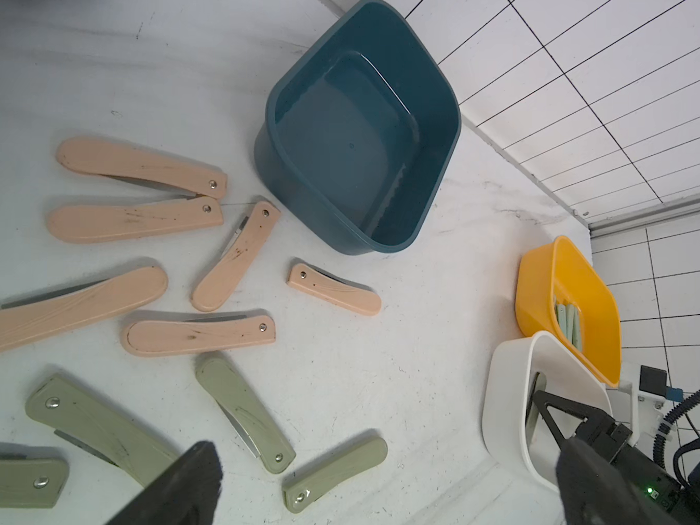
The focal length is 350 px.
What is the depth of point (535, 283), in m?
0.501
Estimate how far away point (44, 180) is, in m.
0.215
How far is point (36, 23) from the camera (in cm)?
22.8
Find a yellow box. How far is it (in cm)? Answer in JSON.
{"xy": [551, 266], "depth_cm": 49.2}
